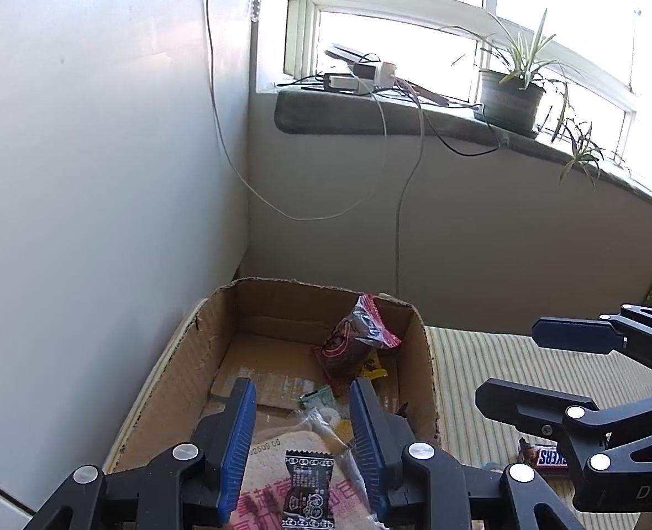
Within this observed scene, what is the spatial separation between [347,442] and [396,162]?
1.635 feet

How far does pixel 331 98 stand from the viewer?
0.54 m

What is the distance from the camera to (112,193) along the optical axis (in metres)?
0.21

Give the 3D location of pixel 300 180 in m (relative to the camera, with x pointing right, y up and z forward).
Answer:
(-0.046, 0.157, 0.618)

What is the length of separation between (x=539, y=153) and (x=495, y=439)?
56.0cm

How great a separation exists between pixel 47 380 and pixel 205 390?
12.4 cm

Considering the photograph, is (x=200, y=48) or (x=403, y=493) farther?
(x=200, y=48)

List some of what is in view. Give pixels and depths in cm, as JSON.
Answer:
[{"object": "cardboard box", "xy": [176, 375], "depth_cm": 20.2}, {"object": "small black sachet", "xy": [310, 490], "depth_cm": 15.0}, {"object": "potted plant", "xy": [511, 92], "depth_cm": 52.6}, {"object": "white wall panel", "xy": [33, 180], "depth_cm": 13.1}, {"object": "red-edged dark pastry bag", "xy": [353, 336], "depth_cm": 24.7}]

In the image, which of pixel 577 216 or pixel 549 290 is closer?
pixel 577 216

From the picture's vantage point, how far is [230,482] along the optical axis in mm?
67

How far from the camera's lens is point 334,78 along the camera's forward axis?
60.9 cm

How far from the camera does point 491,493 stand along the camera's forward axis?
6.1 centimetres

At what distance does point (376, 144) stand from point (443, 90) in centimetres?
85.8

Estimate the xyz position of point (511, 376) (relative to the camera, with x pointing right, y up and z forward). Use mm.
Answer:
(191, -107, 295)

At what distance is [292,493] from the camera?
0.15m

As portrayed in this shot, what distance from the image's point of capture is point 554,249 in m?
0.64

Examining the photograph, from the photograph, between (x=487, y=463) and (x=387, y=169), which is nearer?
(x=487, y=463)

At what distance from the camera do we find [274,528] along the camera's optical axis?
0.445 ft
